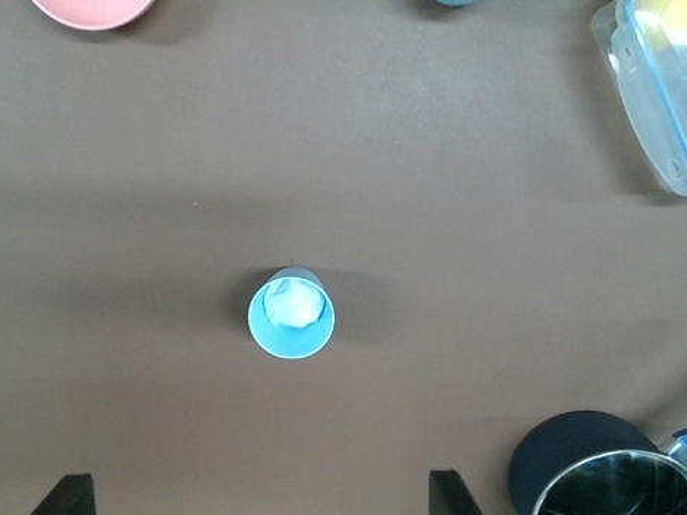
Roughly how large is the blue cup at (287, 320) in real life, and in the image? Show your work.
Physical span ~ 8.5 cm
Endpoints: (262, 347), (322, 286)
Apparent span = sqrt((322 - 262)**2 + (347 - 286)**2) = 86 px
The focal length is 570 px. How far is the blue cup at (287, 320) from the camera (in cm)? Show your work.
Depth = focal length * physical span / apparent span = 570 * 8.5 / 86 = 56.3 cm
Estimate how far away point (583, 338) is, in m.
0.584
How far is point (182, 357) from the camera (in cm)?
60.3
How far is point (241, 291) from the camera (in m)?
0.583
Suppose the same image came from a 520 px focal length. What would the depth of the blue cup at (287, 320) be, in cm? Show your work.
Depth = focal length * physical span / apparent span = 520 * 8.5 / 86 = 51.4 cm
